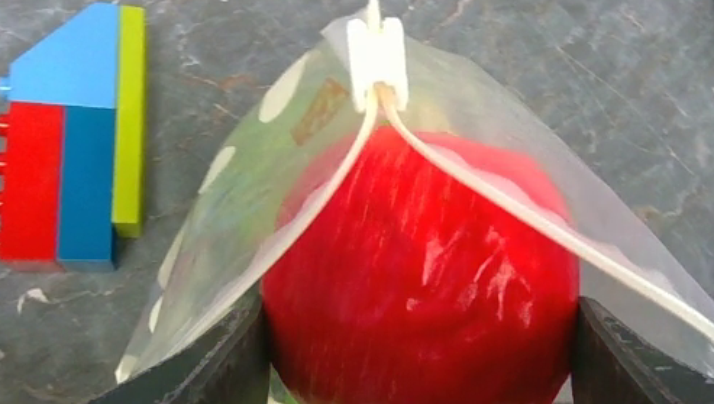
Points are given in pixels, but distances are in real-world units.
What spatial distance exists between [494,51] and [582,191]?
3.93 inches

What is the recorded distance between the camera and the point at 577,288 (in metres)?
0.130

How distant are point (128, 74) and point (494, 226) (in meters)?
0.209

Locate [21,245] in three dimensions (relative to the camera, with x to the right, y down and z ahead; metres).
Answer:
(-0.126, 0.017, 0.253)

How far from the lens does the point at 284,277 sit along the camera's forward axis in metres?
0.132

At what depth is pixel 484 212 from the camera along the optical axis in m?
0.120

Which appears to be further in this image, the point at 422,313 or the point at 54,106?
the point at 54,106

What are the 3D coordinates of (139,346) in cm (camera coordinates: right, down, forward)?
(-9.2, 6.2, 27.8)

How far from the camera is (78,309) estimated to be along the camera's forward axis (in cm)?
28.1

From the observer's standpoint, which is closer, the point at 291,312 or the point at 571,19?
the point at 291,312

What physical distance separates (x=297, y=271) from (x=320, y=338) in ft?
0.047

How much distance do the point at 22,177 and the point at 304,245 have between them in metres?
0.177

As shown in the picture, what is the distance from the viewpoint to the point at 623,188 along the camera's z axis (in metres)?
0.380

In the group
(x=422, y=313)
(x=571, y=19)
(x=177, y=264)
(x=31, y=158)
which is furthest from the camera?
(x=571, y=19)

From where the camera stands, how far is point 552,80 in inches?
15.10

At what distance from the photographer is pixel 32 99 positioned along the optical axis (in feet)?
0.877

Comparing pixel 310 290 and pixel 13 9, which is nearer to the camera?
pixel 310 290

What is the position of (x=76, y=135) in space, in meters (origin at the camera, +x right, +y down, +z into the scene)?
(-0.111, -0.026, 0.268)

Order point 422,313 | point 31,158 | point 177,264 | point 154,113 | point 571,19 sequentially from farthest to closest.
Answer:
point 571,19, point 154,113, point 177,264, point 31,158, point 422,313

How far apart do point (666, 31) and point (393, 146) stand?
0.381 meters

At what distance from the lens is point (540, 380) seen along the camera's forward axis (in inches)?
4.88

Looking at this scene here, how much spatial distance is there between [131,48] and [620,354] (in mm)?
247

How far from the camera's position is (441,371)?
11.8cm
